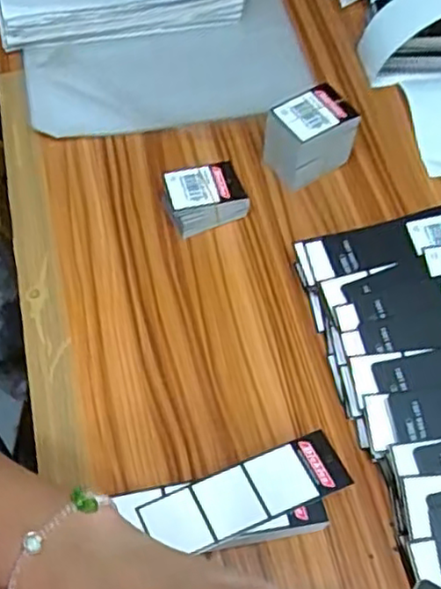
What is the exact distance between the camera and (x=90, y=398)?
40.6 cm

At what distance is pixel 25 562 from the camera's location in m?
0.217

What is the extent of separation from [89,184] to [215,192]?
0.099 metres

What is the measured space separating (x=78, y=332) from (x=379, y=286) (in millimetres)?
201

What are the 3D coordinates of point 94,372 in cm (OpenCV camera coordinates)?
(-8.4, 5.2, 41.6)

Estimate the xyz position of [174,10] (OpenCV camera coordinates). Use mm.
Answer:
(-45, -237, 610)

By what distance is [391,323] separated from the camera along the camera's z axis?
1.415 ft

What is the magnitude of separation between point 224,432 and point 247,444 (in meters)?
0.016

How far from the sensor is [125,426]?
399mm

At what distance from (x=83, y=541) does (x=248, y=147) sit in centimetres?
38.3

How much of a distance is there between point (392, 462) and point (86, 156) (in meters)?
0.324

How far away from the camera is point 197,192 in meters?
0.481

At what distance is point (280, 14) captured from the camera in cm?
64.0

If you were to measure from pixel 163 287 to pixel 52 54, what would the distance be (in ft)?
0.872

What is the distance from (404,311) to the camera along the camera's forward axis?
0.437 m

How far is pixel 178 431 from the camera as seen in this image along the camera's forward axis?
40.2cm

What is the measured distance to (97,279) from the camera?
455 millimetres

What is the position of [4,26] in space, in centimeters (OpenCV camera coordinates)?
(-18.4, -21.8, 56.9)
